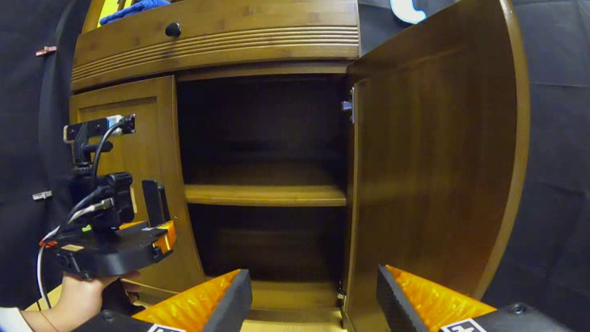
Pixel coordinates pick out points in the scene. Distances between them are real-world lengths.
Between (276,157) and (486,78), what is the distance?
695 mm

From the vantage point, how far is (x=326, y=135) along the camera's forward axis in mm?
755

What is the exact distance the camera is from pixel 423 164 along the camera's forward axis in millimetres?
173

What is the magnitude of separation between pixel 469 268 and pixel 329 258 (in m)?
0.60

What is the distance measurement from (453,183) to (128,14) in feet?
2.02

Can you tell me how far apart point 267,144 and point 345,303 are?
20.98 inches

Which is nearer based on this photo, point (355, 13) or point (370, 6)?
point (355, 13)

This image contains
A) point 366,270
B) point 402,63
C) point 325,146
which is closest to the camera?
point 402,63

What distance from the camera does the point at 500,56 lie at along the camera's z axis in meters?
0.08

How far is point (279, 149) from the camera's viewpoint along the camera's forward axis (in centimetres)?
76.8

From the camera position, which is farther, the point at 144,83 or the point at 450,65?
the point at 144,83

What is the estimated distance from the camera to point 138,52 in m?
0.34

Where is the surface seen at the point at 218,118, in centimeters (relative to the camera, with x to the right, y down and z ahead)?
(-23.3, -16.1, 75.0)

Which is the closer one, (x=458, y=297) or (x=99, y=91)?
(x=458, y=297)

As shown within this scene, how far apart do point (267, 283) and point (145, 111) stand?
50.0 centimetres

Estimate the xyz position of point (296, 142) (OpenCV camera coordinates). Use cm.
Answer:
(0.3, -8.0, 76.2)

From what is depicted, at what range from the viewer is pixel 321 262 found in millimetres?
652

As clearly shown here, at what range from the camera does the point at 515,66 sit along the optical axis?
7.1cm

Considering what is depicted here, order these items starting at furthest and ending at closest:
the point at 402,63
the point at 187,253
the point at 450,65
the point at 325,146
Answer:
1. the point at 325,146
2. the point at 187,253
3. the point at 402,63
4. the point at 450,65

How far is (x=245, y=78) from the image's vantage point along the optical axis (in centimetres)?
40.7

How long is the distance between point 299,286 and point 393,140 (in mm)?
485

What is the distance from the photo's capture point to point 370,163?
0.975ft

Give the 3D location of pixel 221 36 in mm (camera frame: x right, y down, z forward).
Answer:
(-115, -223, 340)
